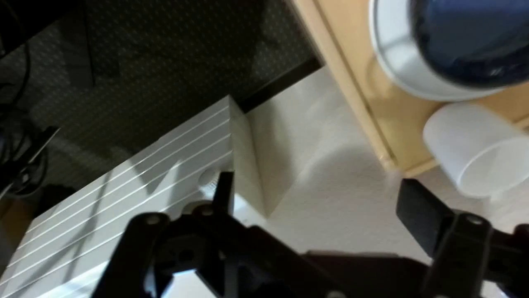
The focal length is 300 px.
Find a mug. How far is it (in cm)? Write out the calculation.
Location: (462, 137)
Opposite edges: (452, 103), (510, 188)
Size in the image = sqrt((510 - 452)^2 + (188 - 103)^2) = 103 px
Actual size ≈ 12.1 cm
Depth = focal length * actual size / size in the image = 300 * 12.1 / 103 = 35.2 cm
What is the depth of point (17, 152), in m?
0.54
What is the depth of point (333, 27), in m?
0.32
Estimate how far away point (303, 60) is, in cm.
113.9
